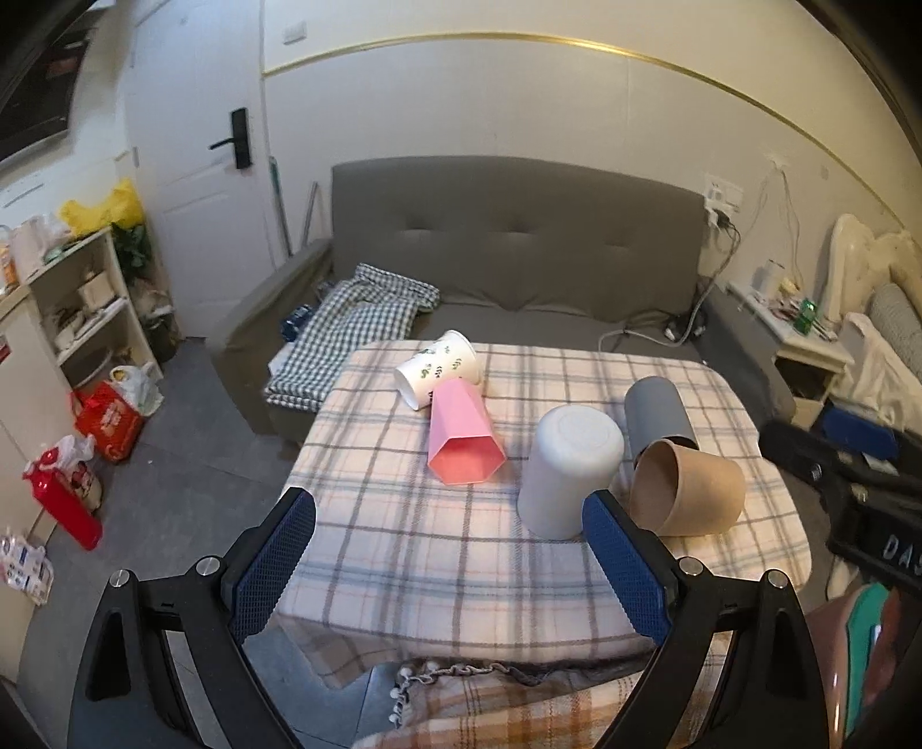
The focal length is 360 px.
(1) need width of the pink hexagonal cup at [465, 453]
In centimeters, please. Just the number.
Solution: 5.8
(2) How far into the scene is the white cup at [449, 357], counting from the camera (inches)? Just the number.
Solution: 15.1
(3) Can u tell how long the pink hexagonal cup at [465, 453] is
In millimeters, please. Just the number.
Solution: 102
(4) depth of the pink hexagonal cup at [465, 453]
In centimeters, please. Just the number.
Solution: 32.3
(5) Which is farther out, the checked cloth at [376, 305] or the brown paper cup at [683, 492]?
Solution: checked cloth
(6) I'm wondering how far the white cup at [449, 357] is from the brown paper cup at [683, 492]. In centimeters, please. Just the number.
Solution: 26.9
